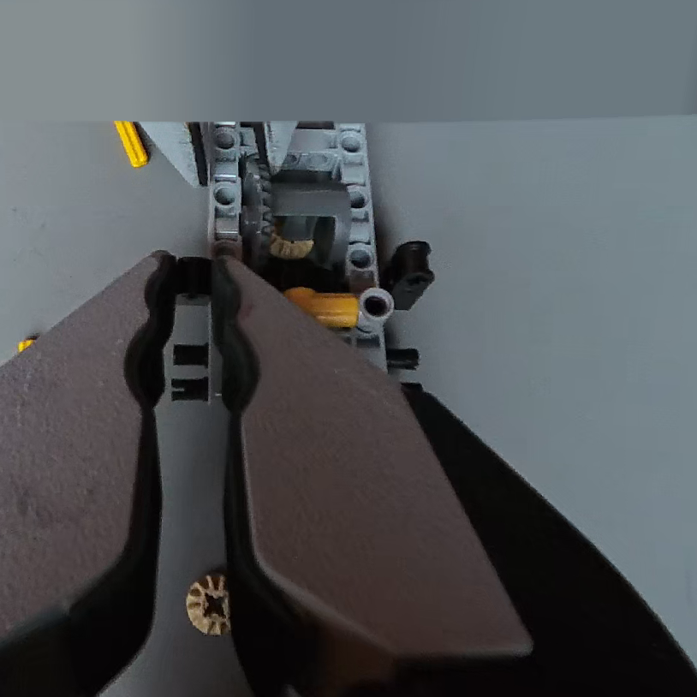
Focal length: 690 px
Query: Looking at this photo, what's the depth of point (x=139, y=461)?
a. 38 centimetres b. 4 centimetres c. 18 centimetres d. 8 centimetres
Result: d.
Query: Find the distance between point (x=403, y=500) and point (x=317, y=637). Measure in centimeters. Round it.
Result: 2 centimetres
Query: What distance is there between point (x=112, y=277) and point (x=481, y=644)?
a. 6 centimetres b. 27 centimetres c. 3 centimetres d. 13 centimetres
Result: d.
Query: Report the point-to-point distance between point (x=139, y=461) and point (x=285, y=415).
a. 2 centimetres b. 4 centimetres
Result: a.
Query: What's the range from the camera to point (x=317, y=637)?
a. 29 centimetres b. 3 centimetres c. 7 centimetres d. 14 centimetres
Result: c.
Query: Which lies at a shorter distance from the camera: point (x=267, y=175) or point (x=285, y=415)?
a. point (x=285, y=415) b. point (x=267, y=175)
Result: a.
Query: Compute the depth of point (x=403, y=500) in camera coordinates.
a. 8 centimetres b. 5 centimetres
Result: a.
